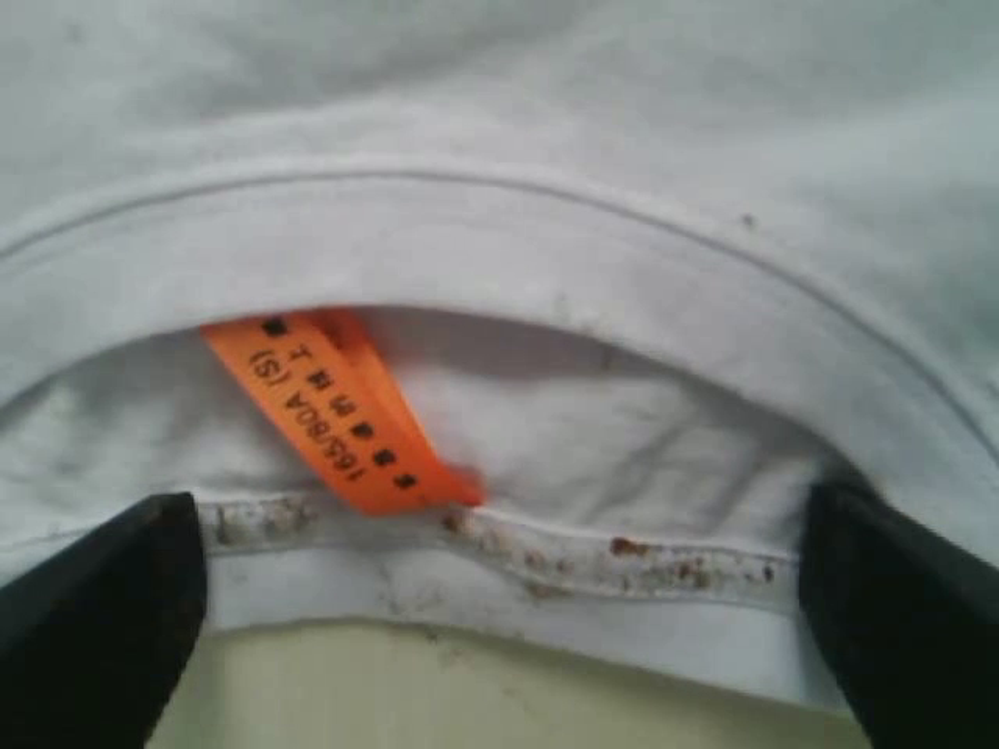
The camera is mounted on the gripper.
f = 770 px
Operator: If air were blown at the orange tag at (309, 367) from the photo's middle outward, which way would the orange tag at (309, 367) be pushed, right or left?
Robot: Left
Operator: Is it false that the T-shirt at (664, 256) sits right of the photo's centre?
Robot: No
